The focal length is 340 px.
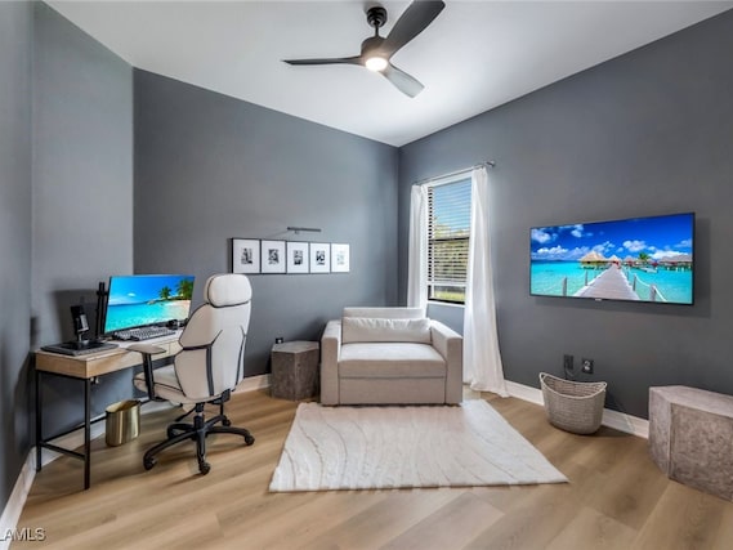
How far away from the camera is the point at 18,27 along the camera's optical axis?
183 centimetres

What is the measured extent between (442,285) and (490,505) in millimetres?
2676

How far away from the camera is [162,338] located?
232 centimetres

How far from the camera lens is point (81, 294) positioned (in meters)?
2.33

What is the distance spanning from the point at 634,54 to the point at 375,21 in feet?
6.47

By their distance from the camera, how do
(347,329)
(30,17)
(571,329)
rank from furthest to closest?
(347,329), (571,329), (30,17)

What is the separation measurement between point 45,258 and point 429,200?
12.0 ft

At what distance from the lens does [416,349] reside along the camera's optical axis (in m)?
3.16

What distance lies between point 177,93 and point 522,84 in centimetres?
304

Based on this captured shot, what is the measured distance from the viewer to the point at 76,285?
2303 millimetres

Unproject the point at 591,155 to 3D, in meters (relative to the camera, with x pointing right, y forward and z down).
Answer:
(1.84, 2.75, -0.98)

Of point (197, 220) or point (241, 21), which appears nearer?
point (241, 21)

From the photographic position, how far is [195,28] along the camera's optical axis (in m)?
2.31

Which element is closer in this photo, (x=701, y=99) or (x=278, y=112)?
(x=701, y=99)

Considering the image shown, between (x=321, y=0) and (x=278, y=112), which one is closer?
(x=321, y=0)

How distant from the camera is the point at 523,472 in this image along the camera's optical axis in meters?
1.99

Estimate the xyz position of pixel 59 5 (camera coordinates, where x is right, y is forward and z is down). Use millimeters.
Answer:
(-1934, 2137, -1697)

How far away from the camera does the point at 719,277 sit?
2.13 m

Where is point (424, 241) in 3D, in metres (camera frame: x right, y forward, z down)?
(0.73, 4.27, -0.42)

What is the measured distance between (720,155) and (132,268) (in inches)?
167

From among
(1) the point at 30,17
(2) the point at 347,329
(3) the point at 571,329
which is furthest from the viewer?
(2) the point at 347,329

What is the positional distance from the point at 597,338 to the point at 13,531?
146 inches

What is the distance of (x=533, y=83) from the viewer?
2.98m
